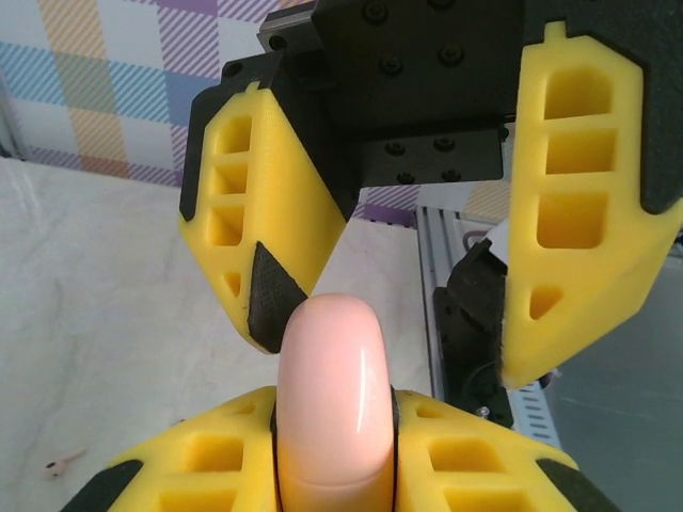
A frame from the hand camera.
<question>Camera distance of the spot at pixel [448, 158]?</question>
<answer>It's about 5.4 in away.</answer>
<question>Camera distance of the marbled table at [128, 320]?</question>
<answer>It's about 18.8 in away.</answer>
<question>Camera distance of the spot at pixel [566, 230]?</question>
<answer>It's about 3.1 in away.</answer>
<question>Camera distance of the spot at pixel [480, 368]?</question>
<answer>It's about 18.9 in away.</answer>
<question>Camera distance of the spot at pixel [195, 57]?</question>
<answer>It's about 24.9 in away.</answer>
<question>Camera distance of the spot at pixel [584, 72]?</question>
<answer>It's about 3.0 in away.</answer>
